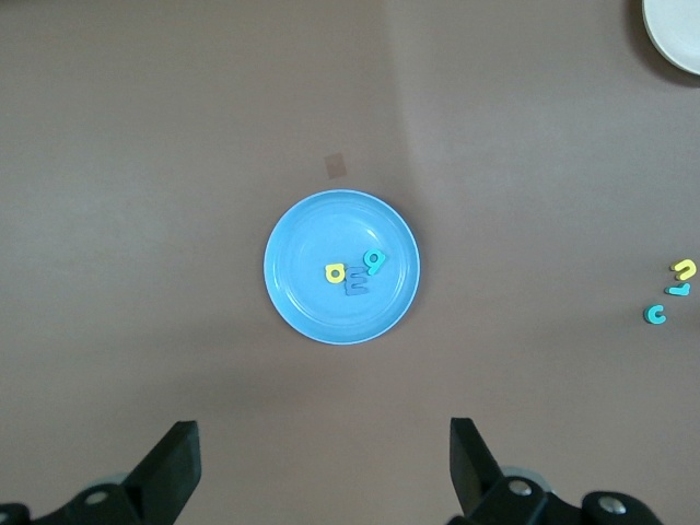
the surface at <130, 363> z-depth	23 in.
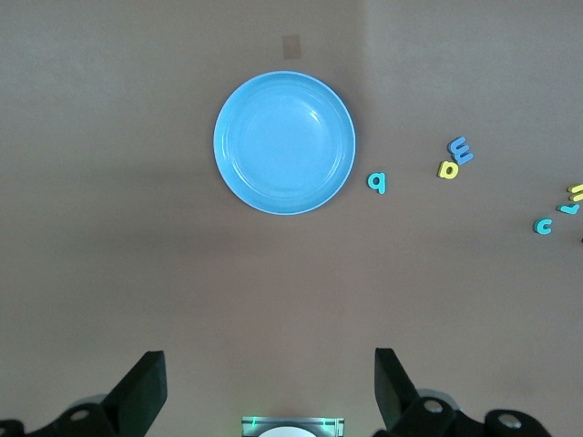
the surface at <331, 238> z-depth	22 in.
